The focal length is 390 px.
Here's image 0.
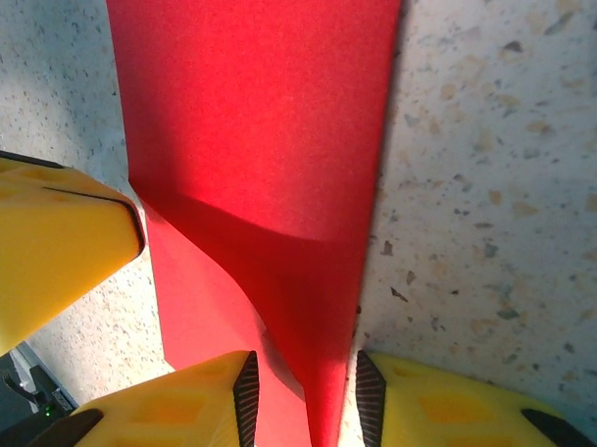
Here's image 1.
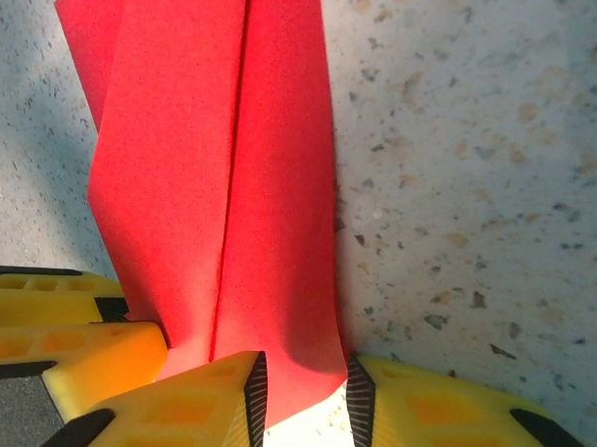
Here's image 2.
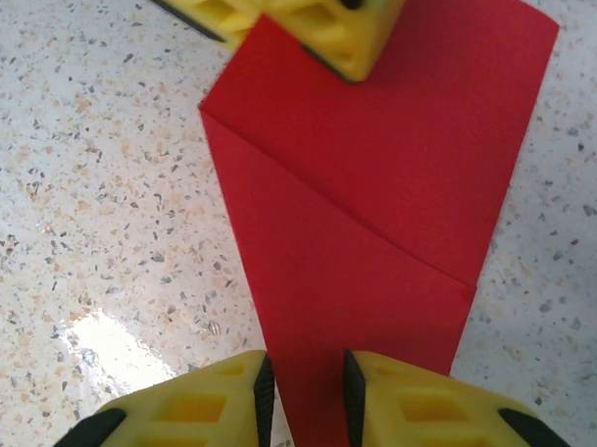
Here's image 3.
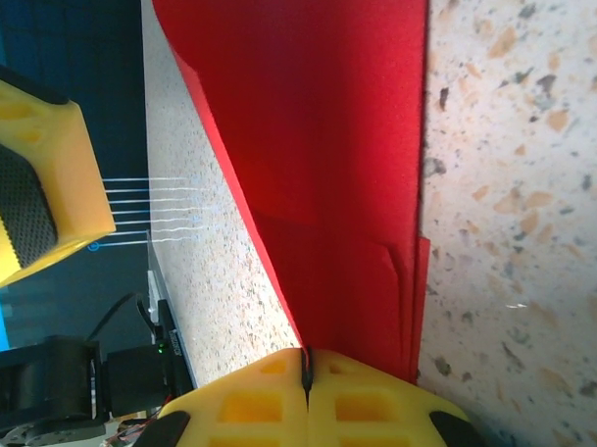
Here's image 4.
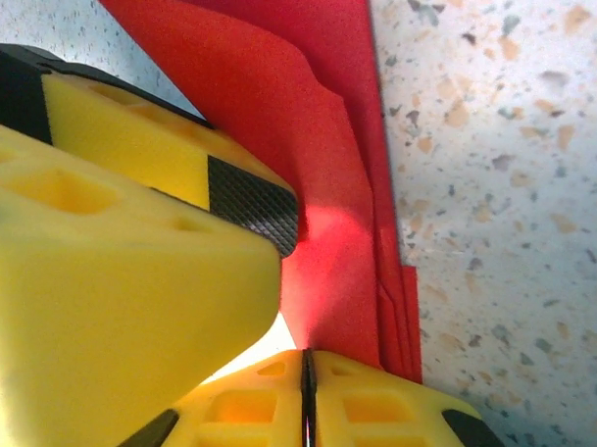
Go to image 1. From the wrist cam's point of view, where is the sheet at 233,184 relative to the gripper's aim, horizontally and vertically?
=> left by 0.7 in, up by 1.6 in
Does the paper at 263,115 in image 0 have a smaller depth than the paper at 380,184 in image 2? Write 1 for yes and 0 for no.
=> 1
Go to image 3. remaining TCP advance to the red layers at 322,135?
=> approx. 0.7 in
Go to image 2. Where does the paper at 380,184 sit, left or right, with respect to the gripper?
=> right
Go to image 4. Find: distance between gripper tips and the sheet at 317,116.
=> approx. 2.3 in
